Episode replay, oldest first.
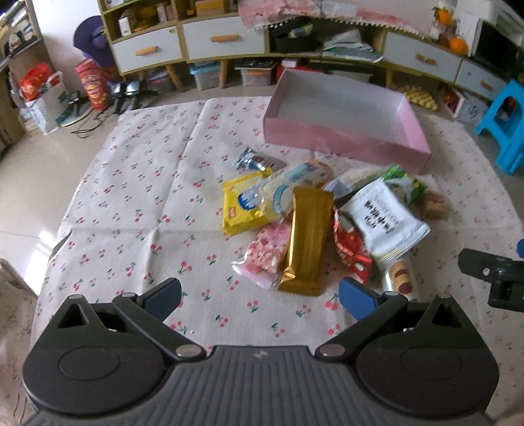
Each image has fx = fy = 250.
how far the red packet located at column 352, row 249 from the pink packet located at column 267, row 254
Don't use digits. Seven centimetres
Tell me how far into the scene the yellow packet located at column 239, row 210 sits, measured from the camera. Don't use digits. Twenty-two centimetres
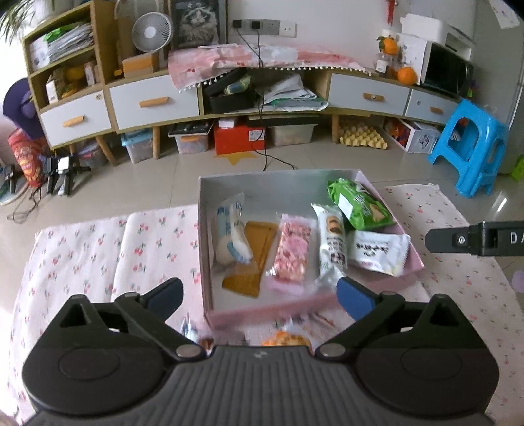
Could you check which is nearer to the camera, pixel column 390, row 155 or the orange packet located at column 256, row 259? The orange packet located at column 256, row 259
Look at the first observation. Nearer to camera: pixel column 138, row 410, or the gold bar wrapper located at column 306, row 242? Pixel column 138, row 410
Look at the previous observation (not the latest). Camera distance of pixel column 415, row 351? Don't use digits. Five centimetres
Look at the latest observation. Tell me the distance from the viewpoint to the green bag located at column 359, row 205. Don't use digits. Twenty-five centimetres
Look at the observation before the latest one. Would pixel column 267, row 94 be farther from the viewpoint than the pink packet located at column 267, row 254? Yes
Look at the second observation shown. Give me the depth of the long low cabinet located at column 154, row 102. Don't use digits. Seventy-one centimetres
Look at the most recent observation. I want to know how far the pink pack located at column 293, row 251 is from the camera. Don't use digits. Twenty-three centimetres
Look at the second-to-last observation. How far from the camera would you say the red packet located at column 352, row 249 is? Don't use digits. Nineteen centimetres
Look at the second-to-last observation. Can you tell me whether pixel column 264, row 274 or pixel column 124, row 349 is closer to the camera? Pixel column 124, row 349
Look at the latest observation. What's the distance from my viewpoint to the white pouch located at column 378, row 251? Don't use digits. Twenty-three centimetres
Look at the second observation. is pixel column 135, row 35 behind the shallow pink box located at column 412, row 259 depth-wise Yes
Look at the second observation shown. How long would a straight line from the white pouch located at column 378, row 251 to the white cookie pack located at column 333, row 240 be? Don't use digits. Five centimetres
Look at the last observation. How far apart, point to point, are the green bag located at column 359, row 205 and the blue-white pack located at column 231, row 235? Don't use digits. Fourteen centimetres
